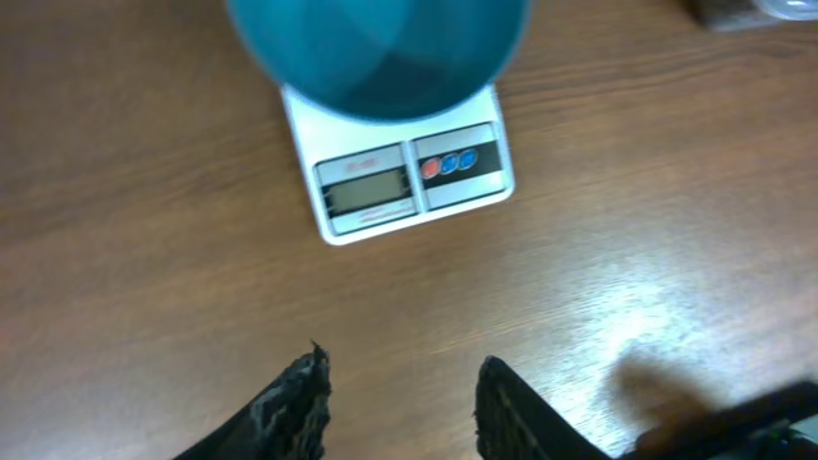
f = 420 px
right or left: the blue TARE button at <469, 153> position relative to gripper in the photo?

right

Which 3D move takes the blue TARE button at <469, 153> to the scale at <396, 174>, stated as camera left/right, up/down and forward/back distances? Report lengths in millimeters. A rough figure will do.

56 to the left / 17 down / 8 back

